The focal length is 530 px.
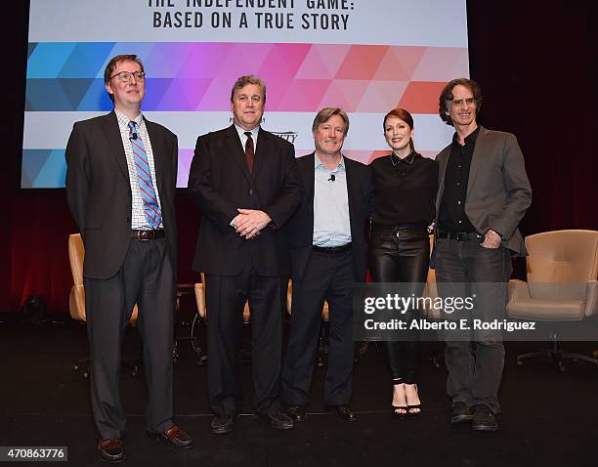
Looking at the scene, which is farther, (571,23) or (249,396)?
(571,23)

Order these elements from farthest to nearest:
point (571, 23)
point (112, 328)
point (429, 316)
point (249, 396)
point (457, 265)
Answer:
point (571, 23) > point (429, 316) > point (249, 396) > point (457, 265) > point (112, 328)

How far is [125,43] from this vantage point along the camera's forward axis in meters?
5.11

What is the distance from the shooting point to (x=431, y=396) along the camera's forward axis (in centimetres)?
321

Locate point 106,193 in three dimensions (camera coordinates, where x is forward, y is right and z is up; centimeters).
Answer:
(235, -84, 17)

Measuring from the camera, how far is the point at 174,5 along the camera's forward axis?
5.14 meters

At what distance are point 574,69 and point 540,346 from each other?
3.34m

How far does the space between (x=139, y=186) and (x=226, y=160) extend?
472 millimetres

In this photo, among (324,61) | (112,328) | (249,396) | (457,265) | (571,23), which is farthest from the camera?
(571,23)

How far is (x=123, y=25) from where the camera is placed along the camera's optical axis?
16.8 ft

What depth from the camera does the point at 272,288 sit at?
2.68 meters

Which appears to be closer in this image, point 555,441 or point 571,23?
point 555,441

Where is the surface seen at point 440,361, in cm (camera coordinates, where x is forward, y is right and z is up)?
(411, 109, -99)

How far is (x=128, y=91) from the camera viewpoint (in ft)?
8.00

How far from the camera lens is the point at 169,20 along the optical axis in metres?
5.14

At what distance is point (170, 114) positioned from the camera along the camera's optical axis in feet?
16.7

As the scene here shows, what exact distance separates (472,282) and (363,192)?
0.74m

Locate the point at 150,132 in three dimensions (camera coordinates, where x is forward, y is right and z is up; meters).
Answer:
(2.54, -0.71, 0.48)

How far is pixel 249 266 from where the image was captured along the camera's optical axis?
2621mm

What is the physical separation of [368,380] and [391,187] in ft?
4.77

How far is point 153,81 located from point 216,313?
127 inches

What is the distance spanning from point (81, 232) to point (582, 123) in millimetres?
5898

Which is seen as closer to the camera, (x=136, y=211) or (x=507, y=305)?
(x=136, y=211)
